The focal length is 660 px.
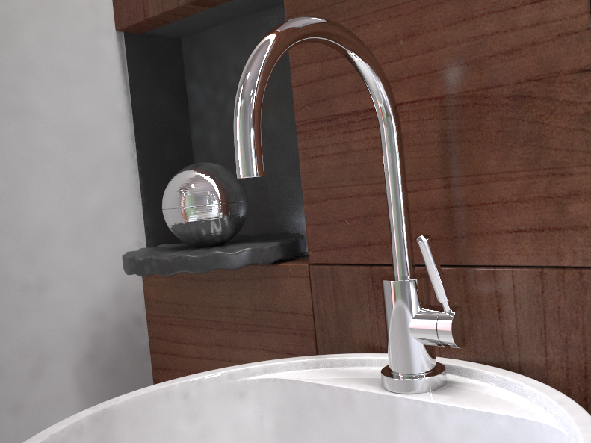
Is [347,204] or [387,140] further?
[347,204]

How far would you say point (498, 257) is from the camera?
567 millimetres

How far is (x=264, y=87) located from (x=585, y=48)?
0.25 metres

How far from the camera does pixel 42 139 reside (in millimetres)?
834

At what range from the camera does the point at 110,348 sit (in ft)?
2.94

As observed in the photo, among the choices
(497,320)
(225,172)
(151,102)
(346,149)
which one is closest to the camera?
(497,320)

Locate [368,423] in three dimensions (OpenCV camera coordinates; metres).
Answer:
(0.06, 0.18, 0.58)

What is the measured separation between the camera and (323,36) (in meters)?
0.50

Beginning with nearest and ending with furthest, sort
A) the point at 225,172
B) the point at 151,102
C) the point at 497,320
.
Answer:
the point at 497,320 < the point at 225,172 < the point at 151,102

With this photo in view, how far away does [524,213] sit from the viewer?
0.55 metres

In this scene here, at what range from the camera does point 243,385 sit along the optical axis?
0.65m

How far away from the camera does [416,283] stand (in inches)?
22.0

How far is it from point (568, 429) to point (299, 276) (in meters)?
0.35

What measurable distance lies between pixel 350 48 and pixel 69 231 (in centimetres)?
49

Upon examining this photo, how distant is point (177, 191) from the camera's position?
0.77 m

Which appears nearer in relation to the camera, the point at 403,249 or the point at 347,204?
the point at 403,249

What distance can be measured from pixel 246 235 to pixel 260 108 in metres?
0.49

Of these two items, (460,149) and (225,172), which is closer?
(460,149)

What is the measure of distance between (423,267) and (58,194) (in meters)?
0.48

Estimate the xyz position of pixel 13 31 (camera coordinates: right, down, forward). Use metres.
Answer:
(-0.34, -0.23, 0.81)

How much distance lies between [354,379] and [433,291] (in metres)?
0.11

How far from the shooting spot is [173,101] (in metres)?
0.99

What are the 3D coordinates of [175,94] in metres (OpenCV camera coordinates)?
(-0.18, -0.19, 0.99)
